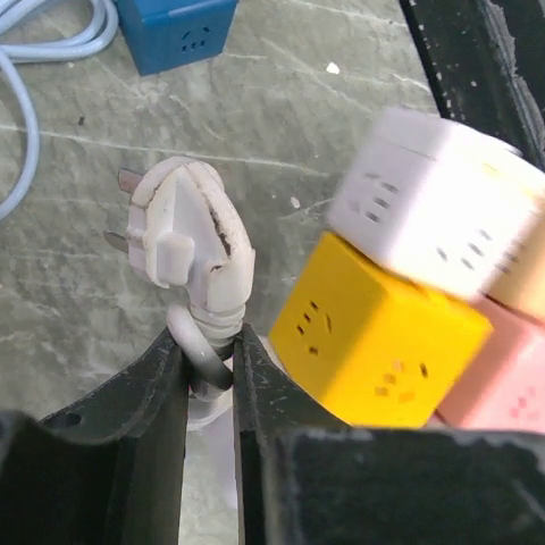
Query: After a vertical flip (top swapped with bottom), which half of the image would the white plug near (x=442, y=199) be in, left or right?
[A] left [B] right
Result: B
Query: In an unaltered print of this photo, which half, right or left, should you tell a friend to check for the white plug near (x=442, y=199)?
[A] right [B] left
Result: A
